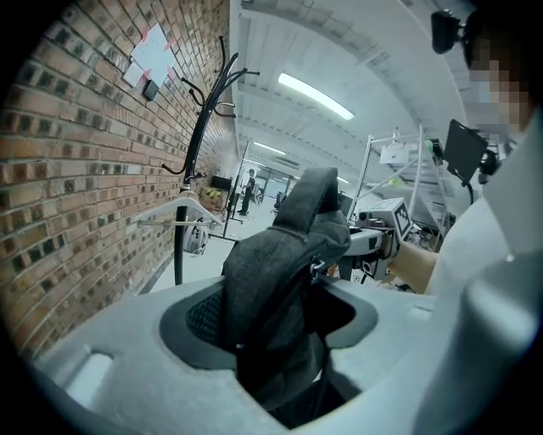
> Depth estimate for point (357, 129), please. Report lengths in cm. Answer in a sentence.
Point (357, 129) lies at roughly 215 cm from the camera.
> checking depth order, point (359, 136) or point (165, 268) nearer the camera? Answer in a sentence.
In the depth comparison of point (359, 136) and point (165, 268), the closer one is point (165, 268).
> Give the range difference of point (268, 203) relative to point (351, 144). Report lengths in cm. Answer in a sentence.
Point (268, 203) is more remote from the camera than point (351, 144) by 196 cm.
> Distance from point (213, 129) to point (344, 175), in cm? Answer in a sentence.
distance from point (344, 175) to point (213, 129) is roughly 453 cm
> How far away from the viewer does point (344, 175) sit, in cm? Answer in a sentence.
Looking through the camera, point (344, 175) is about 429 cm away.
> Can you tell how far point (213, 129) is from the camera, in cm? Answer in a sentence.
The z-distance from the camera to point (213, 129) is 153 cm.
